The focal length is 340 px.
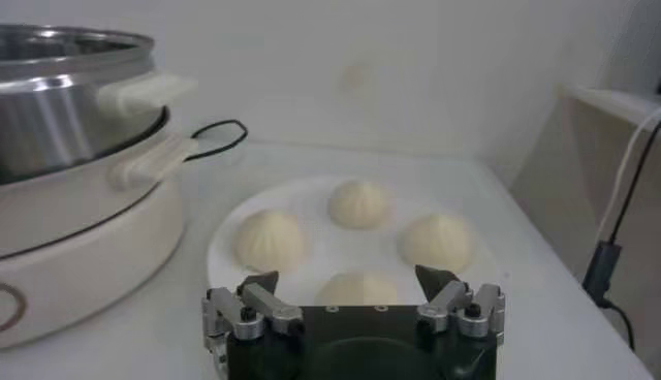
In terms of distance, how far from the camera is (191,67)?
23.89 inches

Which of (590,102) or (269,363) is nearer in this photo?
(269,363)

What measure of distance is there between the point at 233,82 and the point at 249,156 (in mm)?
139

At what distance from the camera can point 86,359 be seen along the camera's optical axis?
11.54 inches

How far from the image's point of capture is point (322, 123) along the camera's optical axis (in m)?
0.65

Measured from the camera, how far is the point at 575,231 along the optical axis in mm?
754

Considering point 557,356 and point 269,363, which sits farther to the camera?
point 557,356

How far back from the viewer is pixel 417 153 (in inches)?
26.70

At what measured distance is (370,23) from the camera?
1.878ft

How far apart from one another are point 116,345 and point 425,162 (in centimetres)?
57.3

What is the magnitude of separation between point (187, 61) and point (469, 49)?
19.59 inches

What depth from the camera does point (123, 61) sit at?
0.27m

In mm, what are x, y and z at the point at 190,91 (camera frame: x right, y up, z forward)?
(-264, 194, 626)

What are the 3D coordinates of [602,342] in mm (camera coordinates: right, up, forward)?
(274, -148, 342)

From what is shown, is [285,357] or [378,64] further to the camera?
[378,64]

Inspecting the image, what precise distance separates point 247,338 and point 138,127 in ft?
0.78

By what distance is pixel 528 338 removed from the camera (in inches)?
13.55

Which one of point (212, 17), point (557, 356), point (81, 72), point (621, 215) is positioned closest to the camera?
point (81, 72)

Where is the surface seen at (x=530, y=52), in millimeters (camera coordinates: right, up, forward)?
(346, 253, 591)

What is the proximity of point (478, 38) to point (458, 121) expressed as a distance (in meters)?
0.14

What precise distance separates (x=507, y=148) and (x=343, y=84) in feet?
1.14

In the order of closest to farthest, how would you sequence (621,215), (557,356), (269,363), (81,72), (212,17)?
(269,363) < (81,72) < (557,356) < (212,17) < (621,215)

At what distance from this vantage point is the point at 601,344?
1.113ft
